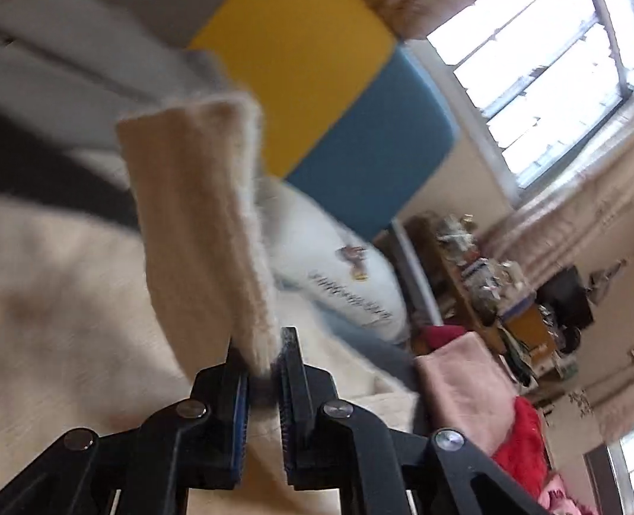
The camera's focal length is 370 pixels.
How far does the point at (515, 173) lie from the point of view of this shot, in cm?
150.1 centimeters
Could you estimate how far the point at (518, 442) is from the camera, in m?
0.567 meters
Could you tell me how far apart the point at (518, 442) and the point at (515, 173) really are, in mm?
1297 millimeters
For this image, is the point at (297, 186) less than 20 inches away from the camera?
no
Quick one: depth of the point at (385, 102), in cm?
83.8 centimeters
